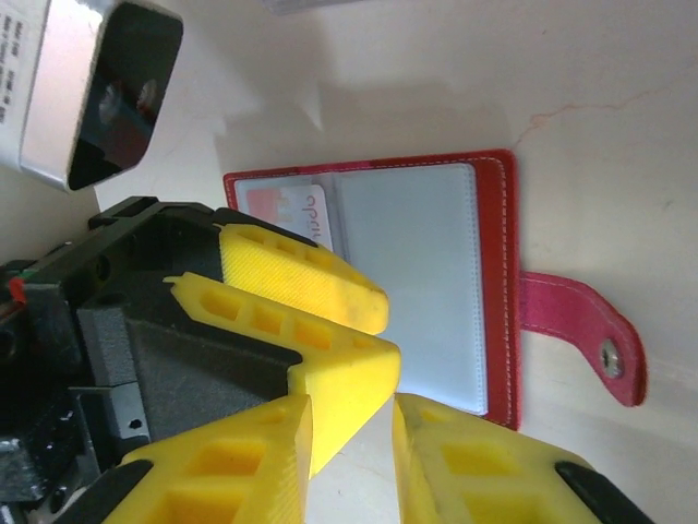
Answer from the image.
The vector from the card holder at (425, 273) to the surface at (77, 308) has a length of 11.2 cm.
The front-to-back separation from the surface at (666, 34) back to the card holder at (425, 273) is 5.8 cm.
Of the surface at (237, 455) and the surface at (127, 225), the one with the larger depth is the surface at (127, 225).
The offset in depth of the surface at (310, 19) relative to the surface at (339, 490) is -8.3 cm.
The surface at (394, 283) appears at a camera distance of 17.1 cm.
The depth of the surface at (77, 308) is 9.8 cm.
